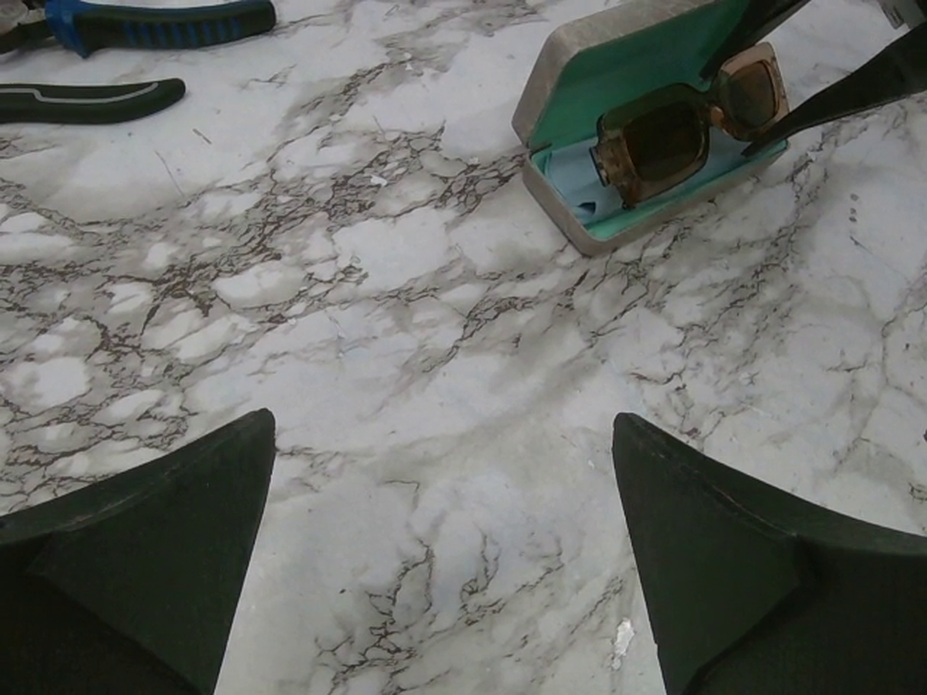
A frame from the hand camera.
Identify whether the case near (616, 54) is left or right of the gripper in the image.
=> Right
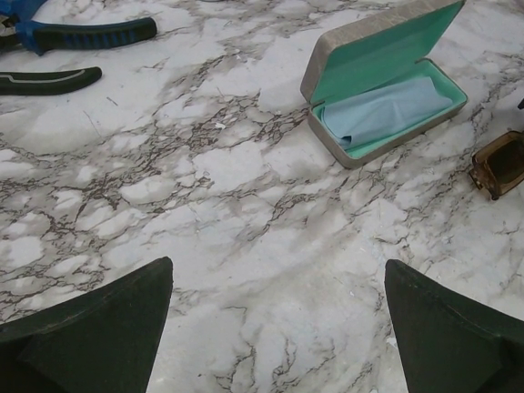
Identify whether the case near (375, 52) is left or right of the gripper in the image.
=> Right
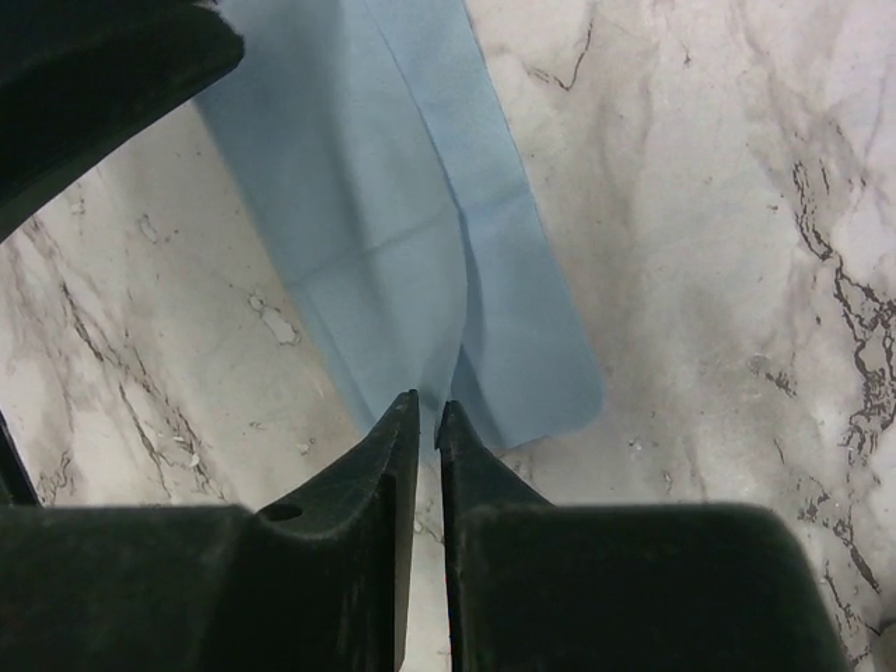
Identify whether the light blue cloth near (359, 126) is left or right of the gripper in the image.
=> Left
